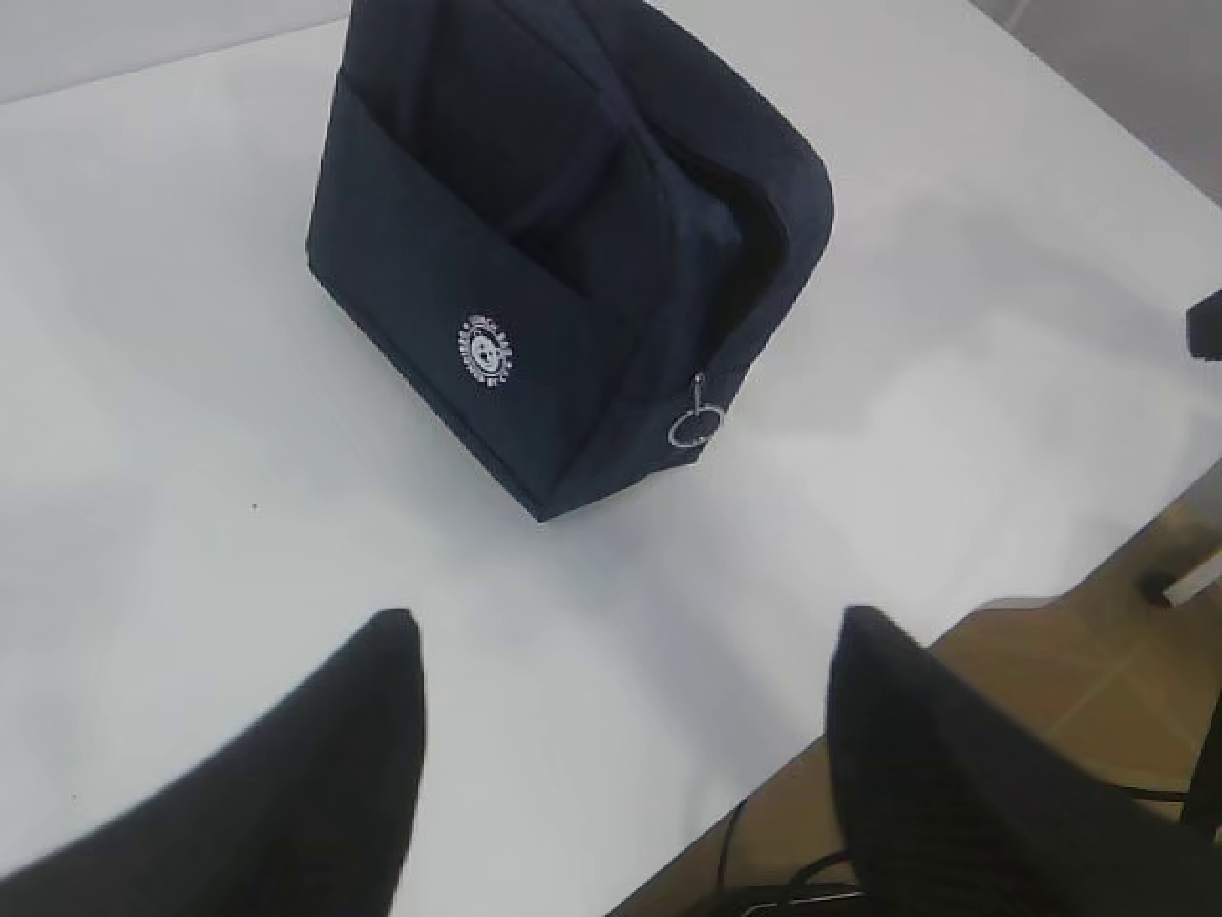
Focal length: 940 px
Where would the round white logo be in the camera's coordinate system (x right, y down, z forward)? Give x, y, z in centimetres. [-5.8, -3.6, 43.0]
